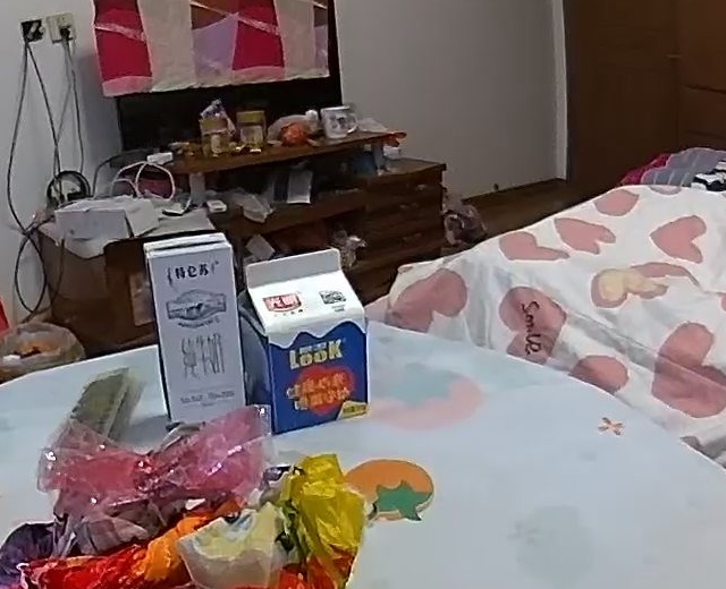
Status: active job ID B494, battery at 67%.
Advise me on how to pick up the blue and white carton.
Grip its sides gently, keeping it upright.
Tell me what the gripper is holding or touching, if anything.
No gripper is visible in the photo, and nothing is seen being held.
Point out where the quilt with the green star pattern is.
The quilt on the right has a pinkish heart pattern, not green stars.
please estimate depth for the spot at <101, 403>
0.47 metres.
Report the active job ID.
B494
